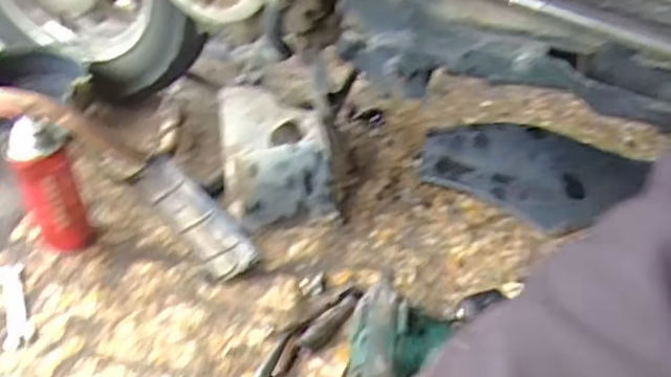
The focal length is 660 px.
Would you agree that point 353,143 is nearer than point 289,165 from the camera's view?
No

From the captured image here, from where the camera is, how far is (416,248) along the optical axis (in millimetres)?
795

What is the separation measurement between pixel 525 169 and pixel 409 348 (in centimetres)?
33.7

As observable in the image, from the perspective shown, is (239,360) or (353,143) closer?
(239,360)

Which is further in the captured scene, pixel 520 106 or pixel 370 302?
pixel 520 106

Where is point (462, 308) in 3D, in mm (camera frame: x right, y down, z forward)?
(133, 125, 688)

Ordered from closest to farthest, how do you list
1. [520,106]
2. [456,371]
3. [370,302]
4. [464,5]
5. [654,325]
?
[654,325] < [456,371] < [464,5] < [370,302] < [520,106]

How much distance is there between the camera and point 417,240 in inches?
31.76

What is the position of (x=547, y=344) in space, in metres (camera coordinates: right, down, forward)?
(0.079, 0.058, 0.247)

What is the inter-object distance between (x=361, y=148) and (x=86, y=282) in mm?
413

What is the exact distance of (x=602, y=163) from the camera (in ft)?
2.728

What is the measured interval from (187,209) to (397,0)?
37.9 cm

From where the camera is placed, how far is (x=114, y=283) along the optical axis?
74.3 centimetres

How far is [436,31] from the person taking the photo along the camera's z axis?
631 millimetres

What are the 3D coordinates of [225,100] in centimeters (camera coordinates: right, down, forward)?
(-15.4, -12.5, 92.7)

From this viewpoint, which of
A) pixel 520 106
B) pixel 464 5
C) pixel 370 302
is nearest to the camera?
pixel 464 5

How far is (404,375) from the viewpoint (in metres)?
0.594

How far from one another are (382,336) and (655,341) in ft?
1.315

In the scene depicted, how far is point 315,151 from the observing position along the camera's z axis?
782mm

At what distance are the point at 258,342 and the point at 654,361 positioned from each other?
1.646 feet

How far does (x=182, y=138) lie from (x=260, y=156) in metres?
0.203

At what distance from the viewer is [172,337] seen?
27.17 inches

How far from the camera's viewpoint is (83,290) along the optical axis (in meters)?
0.736
